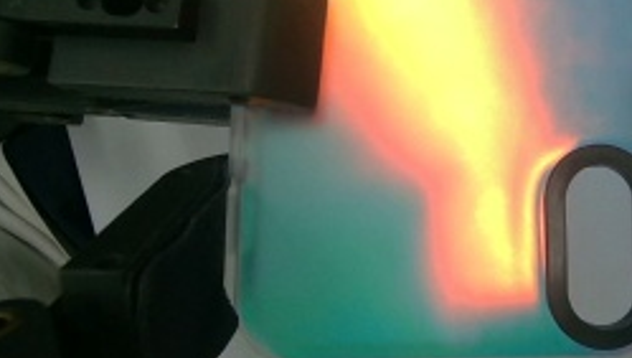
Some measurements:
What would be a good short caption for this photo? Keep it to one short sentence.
Black gripper parts meet a burst of fiery color on teal.
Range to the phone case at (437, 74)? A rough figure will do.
It's roughly 3 inches from the lens.
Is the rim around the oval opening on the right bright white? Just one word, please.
No
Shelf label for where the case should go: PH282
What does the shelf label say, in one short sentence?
The shelf label says PH282.
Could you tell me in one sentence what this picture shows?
A close-up shows dark gripper parts on the left beside what looks like a phone case with a blurry teal, yellow and orange pattern and a dark-rimmed oval opening.
